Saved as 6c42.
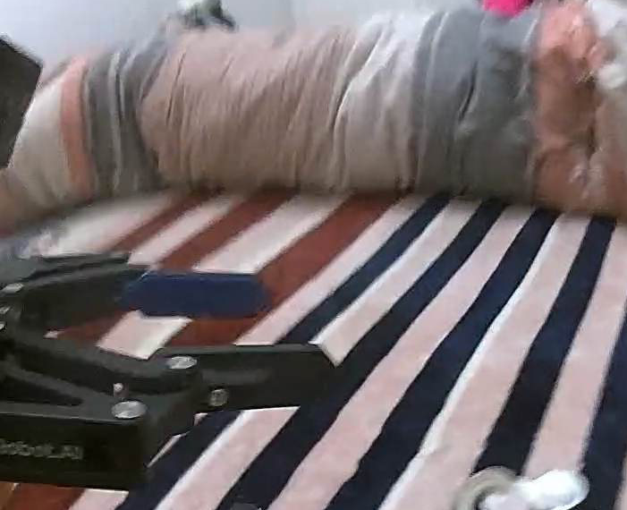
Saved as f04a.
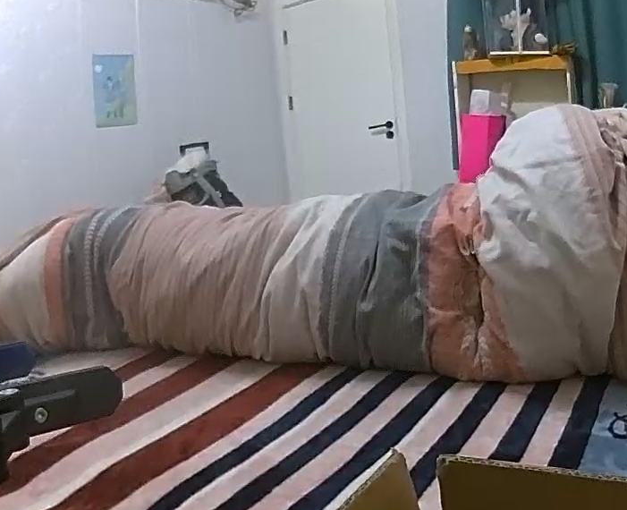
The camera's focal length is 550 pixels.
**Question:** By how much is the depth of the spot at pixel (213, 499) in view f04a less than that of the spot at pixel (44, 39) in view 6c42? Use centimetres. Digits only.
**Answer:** 169.4

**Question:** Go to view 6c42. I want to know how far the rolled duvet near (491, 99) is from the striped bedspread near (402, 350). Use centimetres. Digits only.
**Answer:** 33.5

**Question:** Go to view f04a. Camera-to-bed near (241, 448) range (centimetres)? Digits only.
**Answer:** 60.7

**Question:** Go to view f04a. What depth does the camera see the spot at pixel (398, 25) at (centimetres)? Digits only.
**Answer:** 322.7

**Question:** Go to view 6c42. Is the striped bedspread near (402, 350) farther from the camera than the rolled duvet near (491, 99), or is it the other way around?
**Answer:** rolled duvet

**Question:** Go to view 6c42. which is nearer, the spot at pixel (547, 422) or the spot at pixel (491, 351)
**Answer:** spot at pixel (547, 422)

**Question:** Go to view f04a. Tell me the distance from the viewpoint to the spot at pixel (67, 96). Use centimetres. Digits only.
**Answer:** 256.0

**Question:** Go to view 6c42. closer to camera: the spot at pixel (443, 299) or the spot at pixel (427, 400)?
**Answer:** spot at pixel (427, 400)

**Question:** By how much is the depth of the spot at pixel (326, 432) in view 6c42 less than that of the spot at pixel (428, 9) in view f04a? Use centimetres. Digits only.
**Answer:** 272.1

